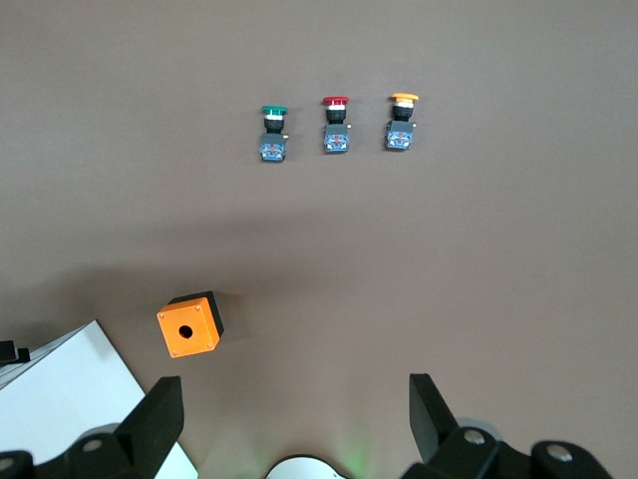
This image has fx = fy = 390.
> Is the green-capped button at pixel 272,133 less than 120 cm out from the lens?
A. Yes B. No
A.
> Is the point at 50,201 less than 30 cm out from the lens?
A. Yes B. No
B.
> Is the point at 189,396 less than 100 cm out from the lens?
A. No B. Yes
B.
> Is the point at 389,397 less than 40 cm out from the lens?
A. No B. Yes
A.
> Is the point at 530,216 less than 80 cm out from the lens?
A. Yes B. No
A.
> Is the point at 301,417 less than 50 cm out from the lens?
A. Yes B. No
B.
